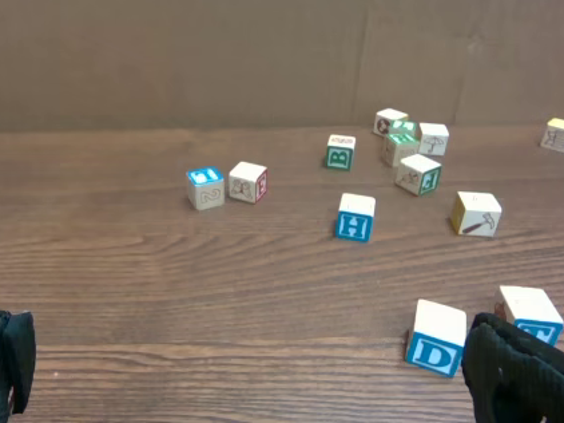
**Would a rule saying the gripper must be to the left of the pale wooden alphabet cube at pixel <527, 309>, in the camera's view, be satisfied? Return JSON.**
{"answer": "yes"}

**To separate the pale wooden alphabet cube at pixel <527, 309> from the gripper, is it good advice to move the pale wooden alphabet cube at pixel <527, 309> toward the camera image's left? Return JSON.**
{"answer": "no"}

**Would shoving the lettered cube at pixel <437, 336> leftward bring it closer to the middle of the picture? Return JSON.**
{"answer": "yes"}

